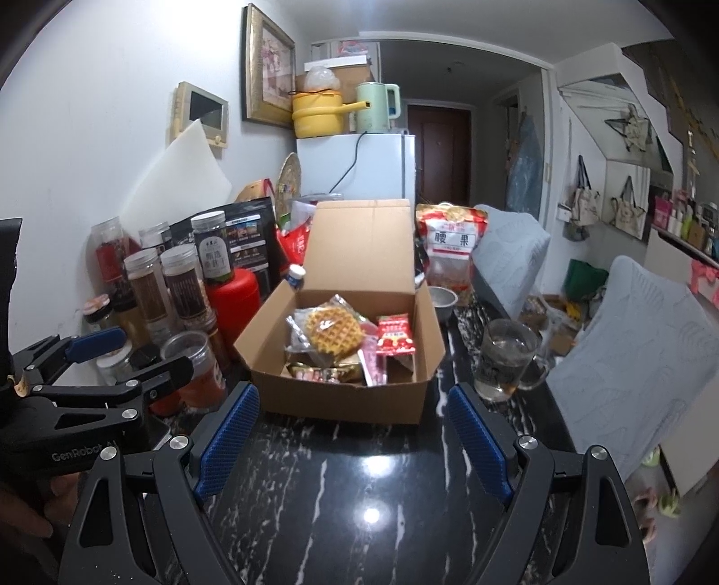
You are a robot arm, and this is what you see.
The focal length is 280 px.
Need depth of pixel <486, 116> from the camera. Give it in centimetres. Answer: 263.2 cm
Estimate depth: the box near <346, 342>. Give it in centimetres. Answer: 43.7 cm
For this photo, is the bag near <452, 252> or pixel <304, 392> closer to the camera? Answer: pixel <304, 392>
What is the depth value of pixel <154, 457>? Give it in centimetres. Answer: 6.4 cm
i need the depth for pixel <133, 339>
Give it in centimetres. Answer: 36.7 cm
